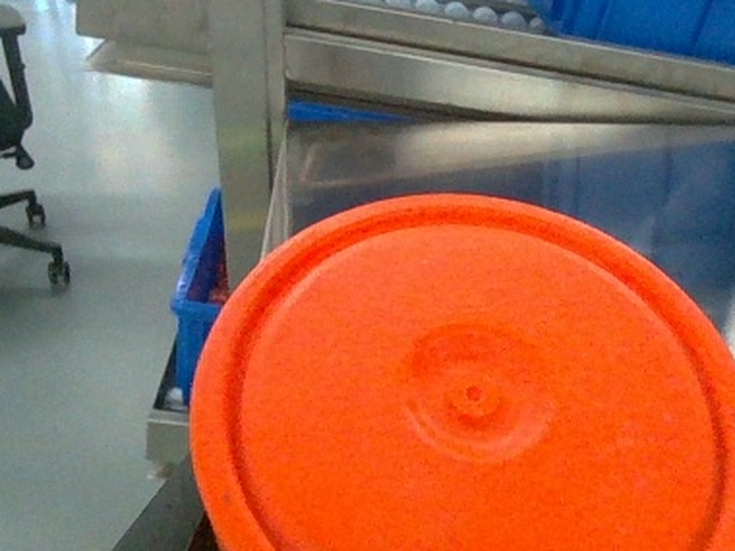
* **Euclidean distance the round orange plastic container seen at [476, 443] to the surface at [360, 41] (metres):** 0.704
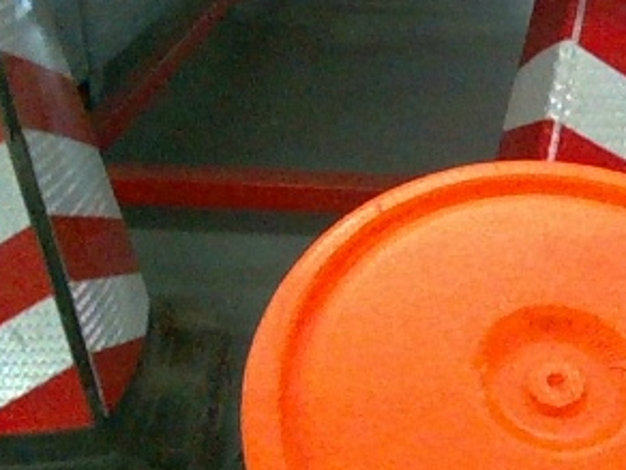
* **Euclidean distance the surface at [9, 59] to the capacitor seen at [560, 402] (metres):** 0.684
